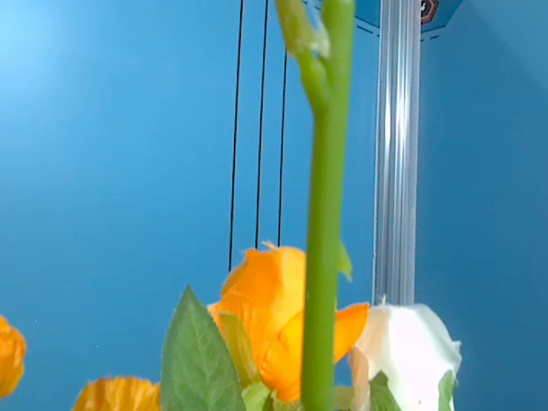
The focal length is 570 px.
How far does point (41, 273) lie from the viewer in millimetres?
504

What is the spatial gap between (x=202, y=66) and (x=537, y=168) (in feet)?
1.353

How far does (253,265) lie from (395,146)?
23.85 inches

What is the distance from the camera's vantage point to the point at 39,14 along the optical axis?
505mm

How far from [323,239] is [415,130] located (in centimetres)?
75.8

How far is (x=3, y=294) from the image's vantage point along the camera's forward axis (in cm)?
48.3

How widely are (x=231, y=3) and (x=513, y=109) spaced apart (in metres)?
0.369

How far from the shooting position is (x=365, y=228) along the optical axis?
797 millimetres

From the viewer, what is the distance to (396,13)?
0.812 metres

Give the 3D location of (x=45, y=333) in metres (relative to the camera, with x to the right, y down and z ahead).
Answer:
(-0.196, 0.103, 0.505)

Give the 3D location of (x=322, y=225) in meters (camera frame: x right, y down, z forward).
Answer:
(0.007, 0.002, 0.076)

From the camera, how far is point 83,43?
53.1cm

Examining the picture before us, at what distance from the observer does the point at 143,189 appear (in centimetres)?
57.0

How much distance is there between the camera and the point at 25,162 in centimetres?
49.6

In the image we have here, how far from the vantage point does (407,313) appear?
0.223 meters

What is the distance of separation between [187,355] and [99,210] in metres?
0.379

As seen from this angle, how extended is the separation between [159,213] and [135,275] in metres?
0.062

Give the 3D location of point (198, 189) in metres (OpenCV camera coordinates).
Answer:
(-0.079, -0.016, 0.611)
